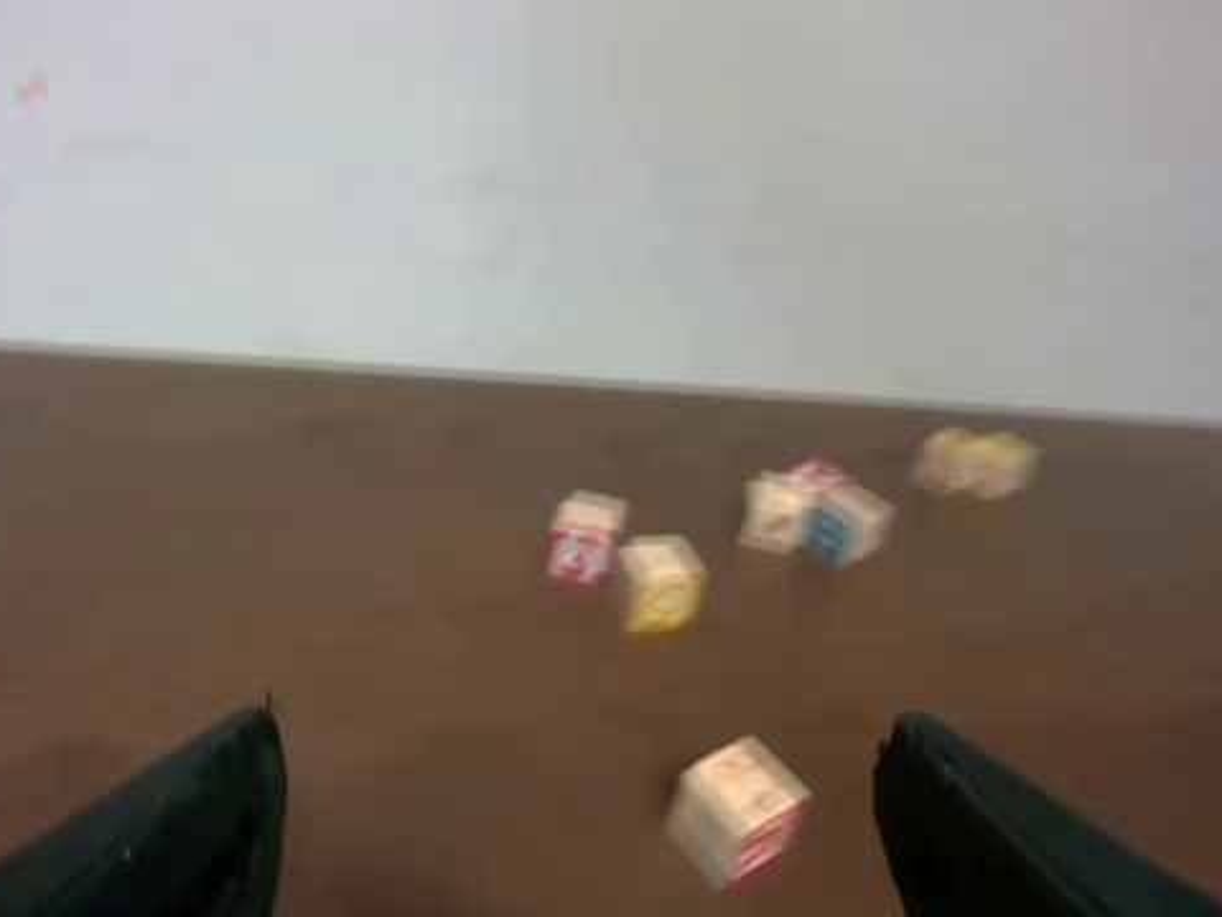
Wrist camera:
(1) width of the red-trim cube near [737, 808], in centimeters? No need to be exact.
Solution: 5
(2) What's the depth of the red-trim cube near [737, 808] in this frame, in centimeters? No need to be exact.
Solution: 27
